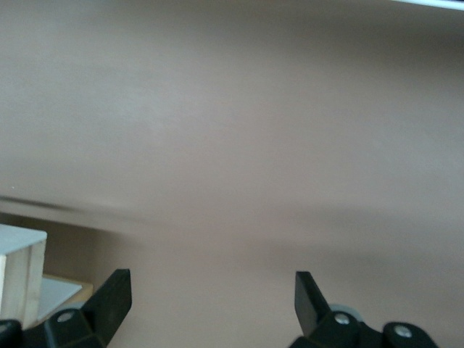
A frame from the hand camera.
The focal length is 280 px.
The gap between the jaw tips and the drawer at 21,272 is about 31.9 cm.
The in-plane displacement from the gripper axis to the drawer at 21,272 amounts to 25.2 cm to the left and 8.2 cm down.
